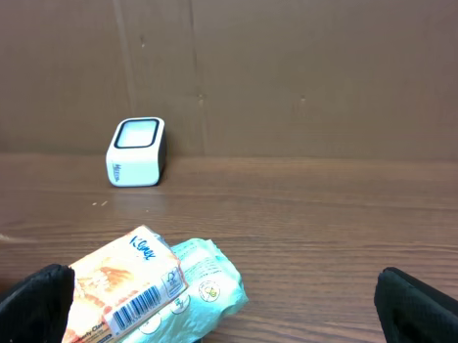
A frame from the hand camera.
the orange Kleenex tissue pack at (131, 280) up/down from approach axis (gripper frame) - down: 6.1 centimeters
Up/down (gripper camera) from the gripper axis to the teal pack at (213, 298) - down
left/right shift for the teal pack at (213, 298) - left: 0.7 centimeters
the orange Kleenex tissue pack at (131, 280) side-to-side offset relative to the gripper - left: 5.3 centimeters
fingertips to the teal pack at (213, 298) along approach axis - 6.6 centimeters
